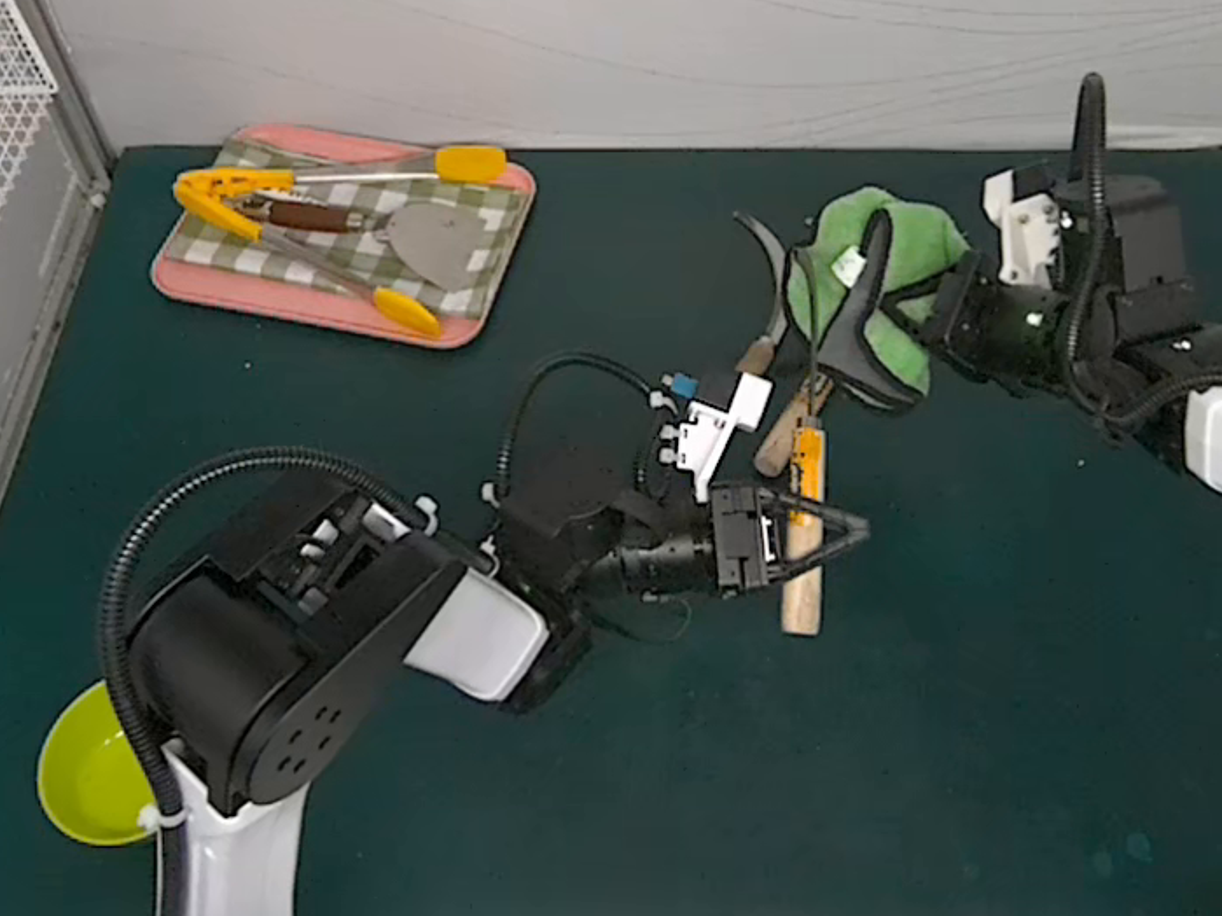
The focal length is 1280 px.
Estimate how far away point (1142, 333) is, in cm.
70.4
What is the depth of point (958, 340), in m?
0.793
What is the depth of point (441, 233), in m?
1.160
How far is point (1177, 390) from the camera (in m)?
0.633
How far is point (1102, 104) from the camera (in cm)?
73.0
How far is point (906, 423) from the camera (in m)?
0.898
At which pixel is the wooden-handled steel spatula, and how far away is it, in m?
(430, 242), 1.150 m
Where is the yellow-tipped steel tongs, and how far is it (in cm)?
(217, 193), 116.2 cm
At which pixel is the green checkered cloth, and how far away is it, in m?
(350, 226), 1.150 m
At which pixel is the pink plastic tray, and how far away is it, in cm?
(362, 306), 110.7 cm
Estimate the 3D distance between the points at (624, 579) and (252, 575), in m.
0.288
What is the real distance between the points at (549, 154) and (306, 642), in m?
0.723
